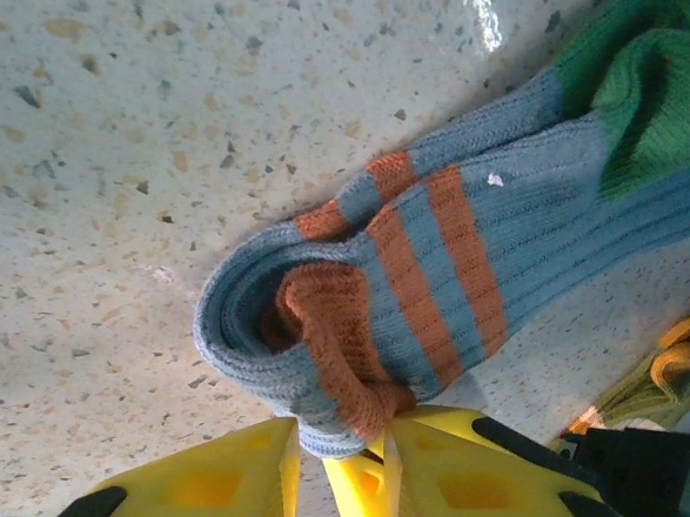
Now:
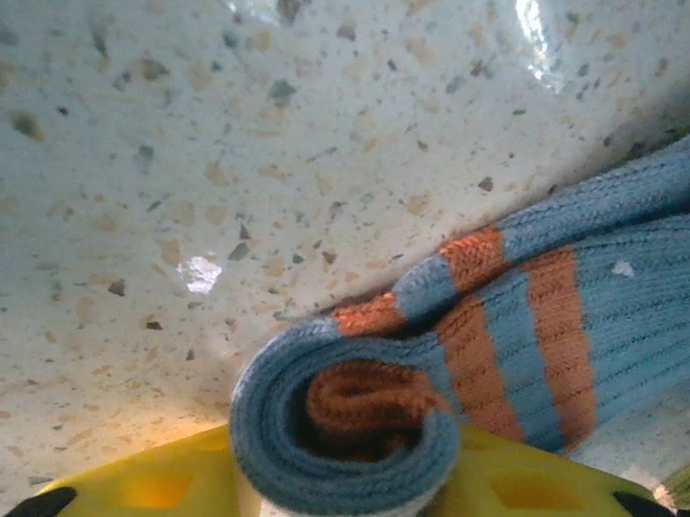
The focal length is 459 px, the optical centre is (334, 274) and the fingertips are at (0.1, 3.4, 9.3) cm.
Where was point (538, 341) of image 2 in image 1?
[445, 243]
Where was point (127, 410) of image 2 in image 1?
[146, 292]
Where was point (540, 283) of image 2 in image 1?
[436, 193]
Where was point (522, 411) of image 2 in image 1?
[444, 308]
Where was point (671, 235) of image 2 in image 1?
[522, 152]
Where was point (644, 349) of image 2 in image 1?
[530, 252]
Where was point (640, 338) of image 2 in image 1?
[523, 242]
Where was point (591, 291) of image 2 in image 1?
[477, 200]
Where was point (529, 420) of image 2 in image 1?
[451, 316]
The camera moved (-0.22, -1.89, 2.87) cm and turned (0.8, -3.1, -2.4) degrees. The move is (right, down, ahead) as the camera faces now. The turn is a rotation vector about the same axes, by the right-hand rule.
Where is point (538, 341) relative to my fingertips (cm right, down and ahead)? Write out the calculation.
Match in image 1: (445, 243)
Lens distortion: small
Without the rotation = (445, 243) rotated by (-0.8, 3.1, 2.4) degrees = (473, 254)
Disparity in y = 254 − 341 = -87 px
Pixels from centre = 254 − 274 = -20 px
Depth = (focal length × move down − pixels from centre × move ahead) / disparity = (459 × (-1.89) − (-20) × 2.87) / (-87) = (-867.51 − (-57.4)) / (-87) = -810.11 / (-87) = 9.3 cm
Right of the camera = (x − centre x) × depth / focal length = (538 − 334) × 9.3 / 459 = 4.1 cm
Down from the camera = (y − centre y) × depth / focal length = (341 − 274) × 9.3 / 459 = 1.4 cm
Offset = (right, down, depth) − fingertips = (4.1, 1.4, 9.3) − (0.1, 3.4, 9.3) = (4.0, -2.0, 0.0) cm
If I closed now, would that point be between the fingertips? maybe
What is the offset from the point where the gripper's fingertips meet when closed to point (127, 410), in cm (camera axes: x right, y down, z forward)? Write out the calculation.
Match in image 1: (146, 292)
Lens distortion: small
Without the rotation = (146, 292) rotated by (-0.8, 3.1, 2.4) degrees = (174, 291)
Disparity in y = 291 − 410 = -119 px
Pixels from centre = 291 − 274 = 17 px
Depth = (focal length × move down − pixels from centre × move ahead) / disparity = (459 × (-1.89) − 17 × 2.87) / (-119) = (-867.51 − 48.79) / (-119) = -916.3 / (-119) = 7.7 cm
Right of the camera = (x − centre x) × depth / focal length = (127 − 334) × 7.7 / 459 = -3.5 cm
Down from the camera = (y − centre y) × depth / focal length = (410 − 274) × 7.7 / 459 = 2.3 cm
Offset = (right, down, depth) − fingertips = (-3.5, 2.3, 7.7) − (0.1, 3.4, 9.3) = (-3.6, -1.1, -1.6) cm
If I closed now, would that point be between the fingertips? maybe
